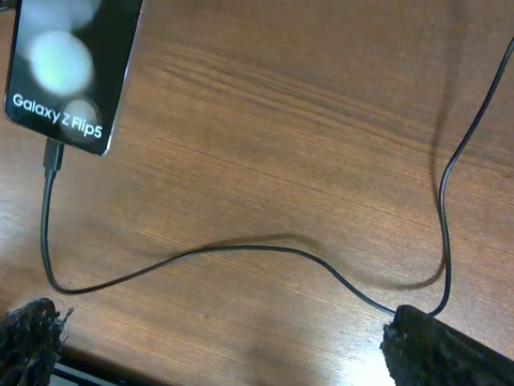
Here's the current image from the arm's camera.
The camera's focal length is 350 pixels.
**Question:** What left/right and up/down correction puts the phone near column 74, row 33 dead ahead of the jaws?
**Answer:** 3.3 in left and 2.8 in up, roughly.

**Question:** How far away along the pointing direction is the phone near column 74, row 33 from the gripper fingertips?
**Answer:** Around 5.2 in to go.

